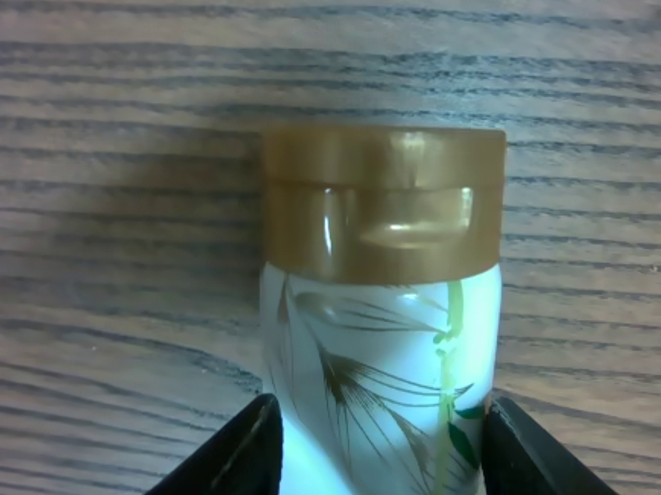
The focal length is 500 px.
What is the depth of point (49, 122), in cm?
12.0
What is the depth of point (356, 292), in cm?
9.2
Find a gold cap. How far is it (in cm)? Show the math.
Position in the image: (382, 214)
Edges: (384, 128), (384, 283)
Size in pixels = 283 - 128 = 155 px
True size: about 2.9 cm
Depth = focal length * true size / size in pixels = 500 * 2.9 / 155 = 9.4 cm
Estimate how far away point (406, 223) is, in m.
0.091
